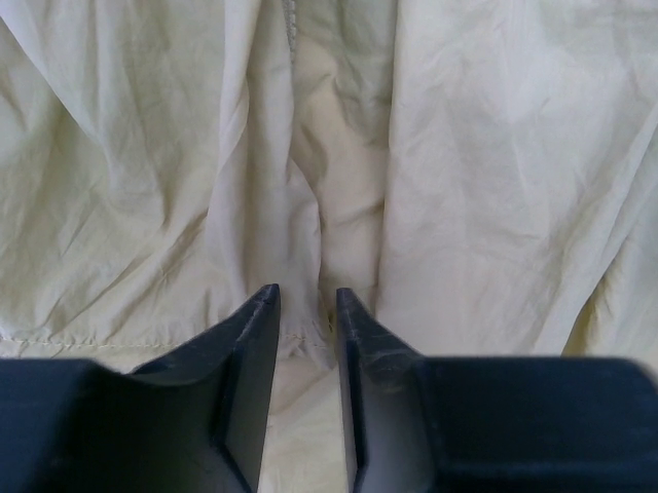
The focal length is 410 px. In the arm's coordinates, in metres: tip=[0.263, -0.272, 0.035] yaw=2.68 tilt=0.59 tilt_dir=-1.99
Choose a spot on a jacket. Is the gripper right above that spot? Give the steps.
Jacket: at (463, 185)
Spot straight below the gripper: (308, 287)
Error right in the image ≈ 0.053 m
Error up in the image ≈ 0.042 m
Image right, in the arm's axes = (cos(yaw), sin(yaw)) = (cos(2.68), sin(2.68)) = (-0.895, 0.445)
Image up, in the arm's axes = (-sin(yaw), cos(yaw)) = (-0.445, -0.895)
Move = error right * image right + error up * image up = 0.053 * (-0.895, 0.445) + 0.042 * (-0.445, -0.895) = (-0.066, -0.014) m
New position = tip + move = (0.263, -0.272) + (-0.066, -0.014) = (0.197, -0.286) m
Distance to move = sqrt((-0.066)^2 + (-0.014)^2) = 0.067 m
Lined up (within 0.02 m)? 0.067 >= 0.02, so no
